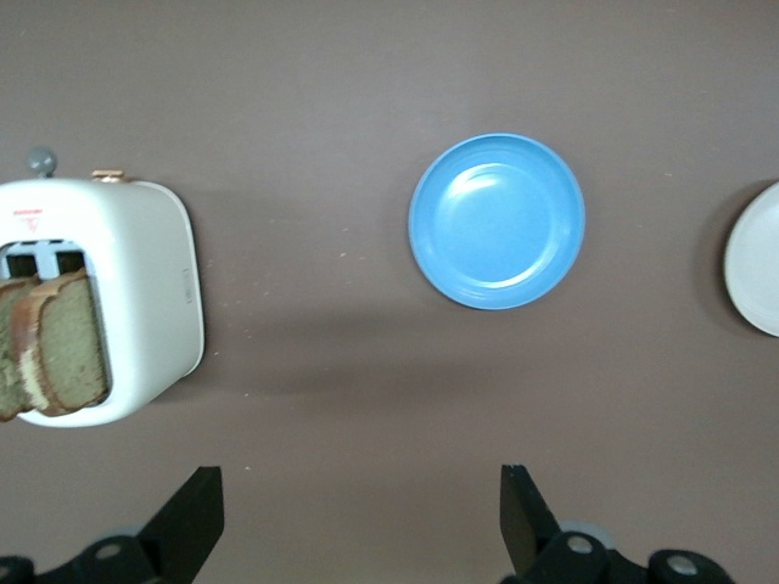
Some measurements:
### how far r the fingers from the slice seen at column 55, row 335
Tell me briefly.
About 31.9 centimetres.

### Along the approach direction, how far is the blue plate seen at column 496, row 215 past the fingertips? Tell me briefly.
About 39.5 centimetres, forward only.

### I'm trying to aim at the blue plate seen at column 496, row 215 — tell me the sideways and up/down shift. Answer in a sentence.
That's 12.9 centimetres right and 12.2 centimetres up.

